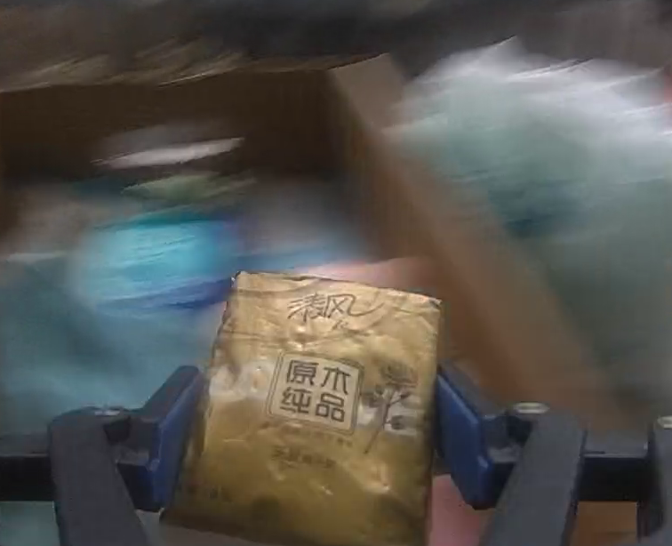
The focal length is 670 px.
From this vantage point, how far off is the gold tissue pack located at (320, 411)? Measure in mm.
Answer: about 123mm
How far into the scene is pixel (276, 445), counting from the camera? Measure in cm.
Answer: about 12.0cm
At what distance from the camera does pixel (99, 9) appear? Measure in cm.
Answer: about 158.2cm
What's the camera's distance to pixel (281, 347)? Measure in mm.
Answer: about 132mm
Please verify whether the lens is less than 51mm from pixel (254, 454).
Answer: no
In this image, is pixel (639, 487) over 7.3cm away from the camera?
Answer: yes
